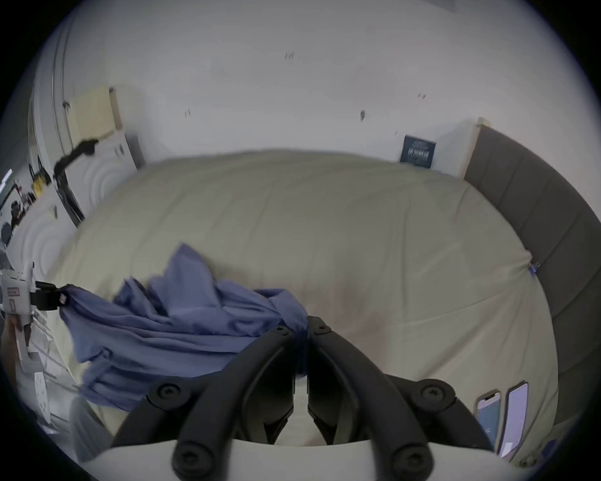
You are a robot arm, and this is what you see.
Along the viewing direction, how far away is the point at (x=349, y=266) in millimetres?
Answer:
Its depth is about 333 mm.
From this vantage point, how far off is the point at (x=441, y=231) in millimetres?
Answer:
I'd say 373 mm.
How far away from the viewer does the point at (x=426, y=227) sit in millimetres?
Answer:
388 mm.
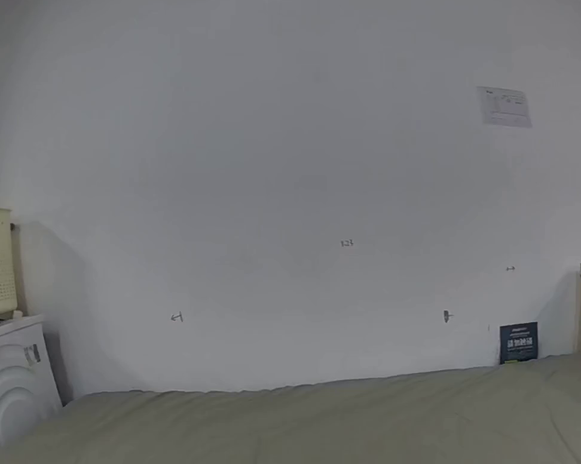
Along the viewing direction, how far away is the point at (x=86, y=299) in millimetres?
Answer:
Its depth is about 1254 mm.
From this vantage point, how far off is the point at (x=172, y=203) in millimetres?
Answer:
I'd say 1232 mm.
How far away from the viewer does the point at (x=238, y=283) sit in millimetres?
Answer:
1185 mm.
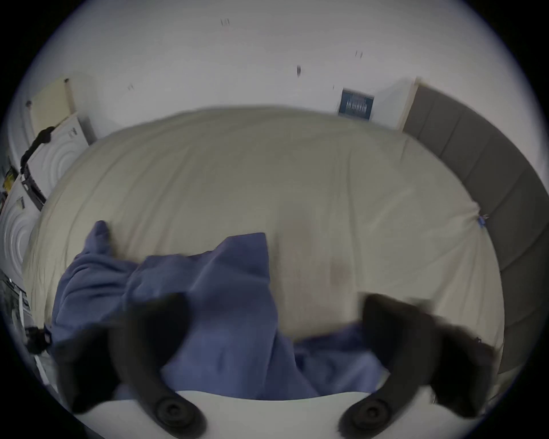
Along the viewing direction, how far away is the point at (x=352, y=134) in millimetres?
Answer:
Its depth is about 395 mm.
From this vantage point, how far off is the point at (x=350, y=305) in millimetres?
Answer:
I'd say 152 mm.
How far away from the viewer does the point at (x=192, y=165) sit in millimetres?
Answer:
286 mm.
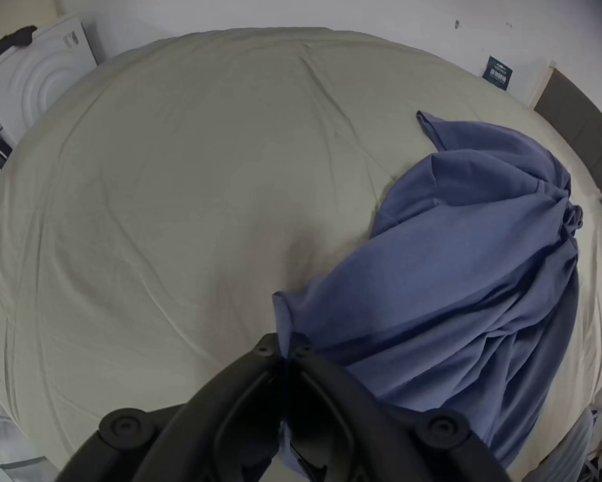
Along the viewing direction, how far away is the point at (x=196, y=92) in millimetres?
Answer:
Its depth is about 174 mm.
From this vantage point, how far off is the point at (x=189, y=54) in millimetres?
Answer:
I'd say 169 mm.
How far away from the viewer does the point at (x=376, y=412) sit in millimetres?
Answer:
52 mm.
